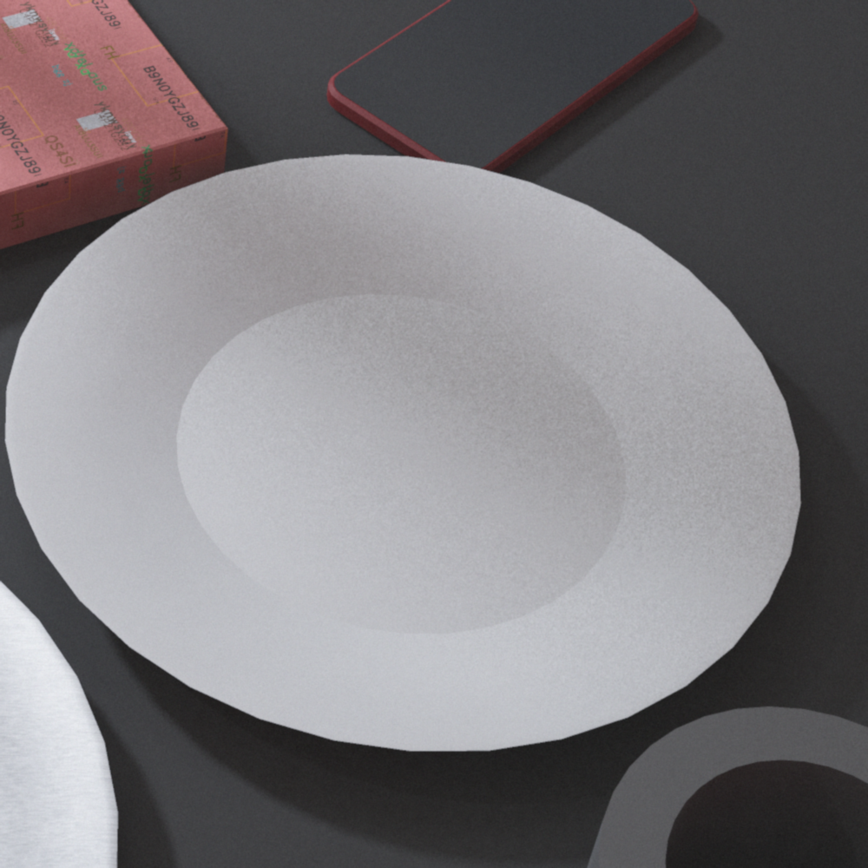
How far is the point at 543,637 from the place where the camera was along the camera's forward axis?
28.36 inches

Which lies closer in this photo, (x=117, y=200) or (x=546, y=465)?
(x=546, y=465)

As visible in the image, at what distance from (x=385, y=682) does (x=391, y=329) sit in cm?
15.2

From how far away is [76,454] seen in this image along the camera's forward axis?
2.415 ft

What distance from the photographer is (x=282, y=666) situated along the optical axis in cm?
69.4

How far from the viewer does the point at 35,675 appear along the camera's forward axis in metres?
0.677

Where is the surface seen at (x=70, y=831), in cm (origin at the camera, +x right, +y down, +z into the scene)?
(-9.8, 10.7, 64.6)

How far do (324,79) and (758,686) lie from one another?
0.984 feet

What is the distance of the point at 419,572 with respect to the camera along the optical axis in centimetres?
73.6

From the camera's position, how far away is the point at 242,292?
0.802 m

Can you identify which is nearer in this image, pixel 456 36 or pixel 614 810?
pixel 614 810

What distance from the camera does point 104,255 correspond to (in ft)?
2.589

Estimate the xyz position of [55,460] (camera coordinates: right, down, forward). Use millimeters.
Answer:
(-115, 8, 730)

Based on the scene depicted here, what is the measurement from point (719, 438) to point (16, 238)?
24.5 cm

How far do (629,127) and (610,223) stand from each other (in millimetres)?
80

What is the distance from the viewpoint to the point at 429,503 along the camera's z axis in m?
0.755

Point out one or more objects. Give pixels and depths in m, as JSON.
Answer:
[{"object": "phone", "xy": [501, 73], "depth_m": 0.897}]

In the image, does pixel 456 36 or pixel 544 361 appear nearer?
pixel 544 361
